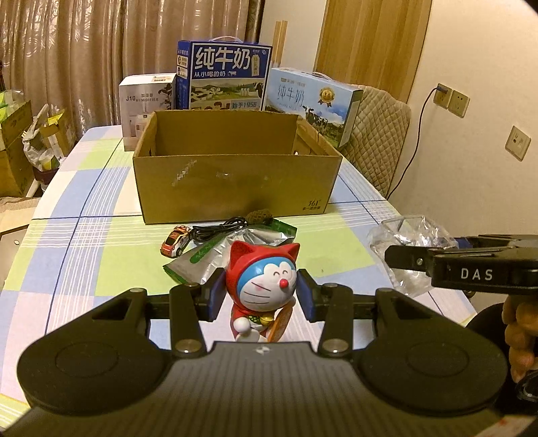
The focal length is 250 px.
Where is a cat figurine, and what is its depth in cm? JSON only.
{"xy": [260, 273], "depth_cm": 13.3}
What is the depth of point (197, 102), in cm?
54.6
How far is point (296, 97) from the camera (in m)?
0.703
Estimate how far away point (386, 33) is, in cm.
69.4
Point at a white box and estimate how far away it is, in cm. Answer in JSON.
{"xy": [144, 94], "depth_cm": 49.4}
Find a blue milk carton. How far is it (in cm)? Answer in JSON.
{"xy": [219, 75], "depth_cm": 53.0}
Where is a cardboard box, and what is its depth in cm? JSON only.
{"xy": [202, 164], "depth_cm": 35.0}
